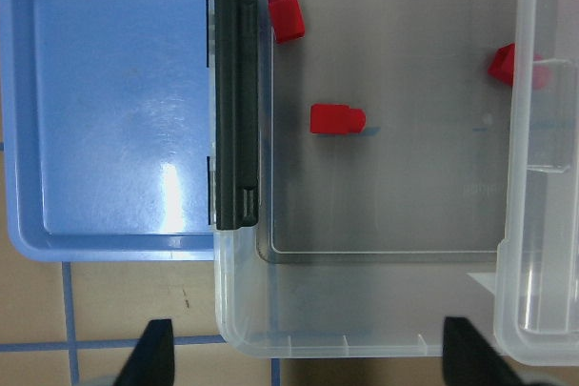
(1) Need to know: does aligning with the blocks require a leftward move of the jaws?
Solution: no
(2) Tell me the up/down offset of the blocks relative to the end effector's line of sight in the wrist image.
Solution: up by 73 millimeters
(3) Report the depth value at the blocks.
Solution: 461 millimeters
